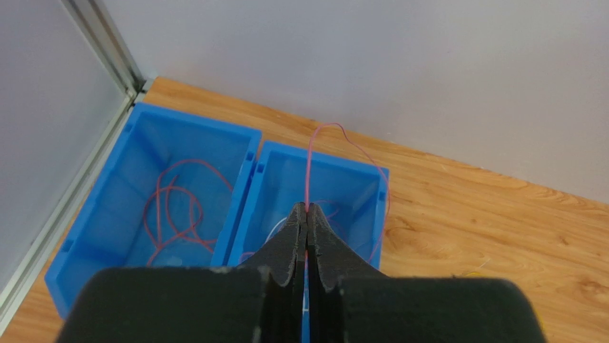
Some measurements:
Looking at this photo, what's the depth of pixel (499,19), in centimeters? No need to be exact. 29 cm.
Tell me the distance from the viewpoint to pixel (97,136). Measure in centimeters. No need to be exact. Its depth is about 50 cm.
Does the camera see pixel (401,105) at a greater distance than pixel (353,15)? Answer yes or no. Yes
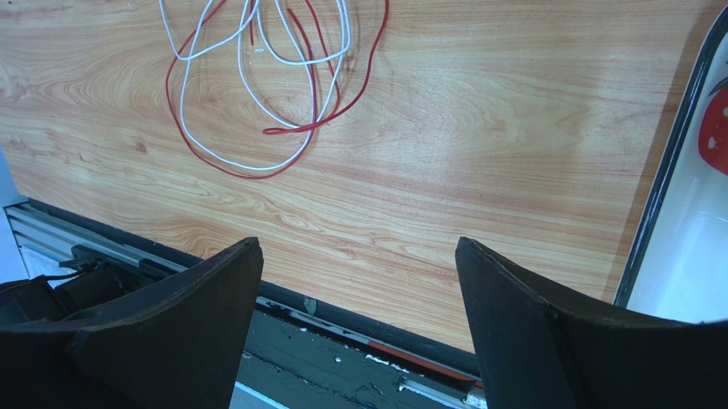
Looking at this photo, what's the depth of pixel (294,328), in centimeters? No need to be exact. 36 cm.
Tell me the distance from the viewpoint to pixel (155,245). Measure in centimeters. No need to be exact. Its depth is about 45 cm.
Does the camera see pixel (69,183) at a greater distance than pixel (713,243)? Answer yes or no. Yes
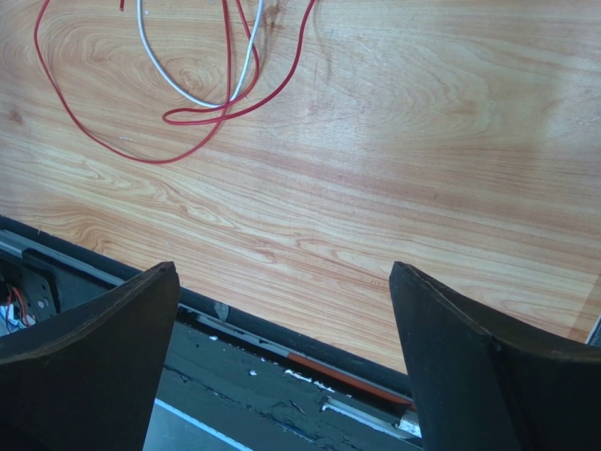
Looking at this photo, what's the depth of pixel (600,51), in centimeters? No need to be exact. 16 cm.
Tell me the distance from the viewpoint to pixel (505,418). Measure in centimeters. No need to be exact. Its depth is about 7 cm.
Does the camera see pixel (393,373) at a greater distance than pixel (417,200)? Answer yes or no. Yes
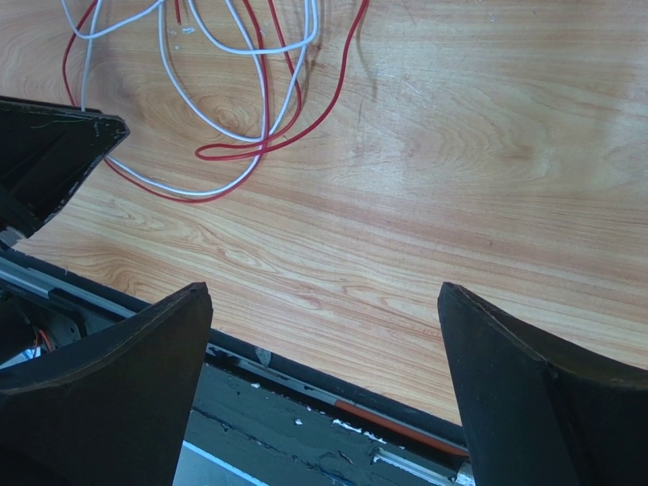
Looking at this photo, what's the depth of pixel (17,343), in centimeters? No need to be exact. 45 cm.
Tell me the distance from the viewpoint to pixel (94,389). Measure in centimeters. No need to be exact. Its depth is about 8 cm.
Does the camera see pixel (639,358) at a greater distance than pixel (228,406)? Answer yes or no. No
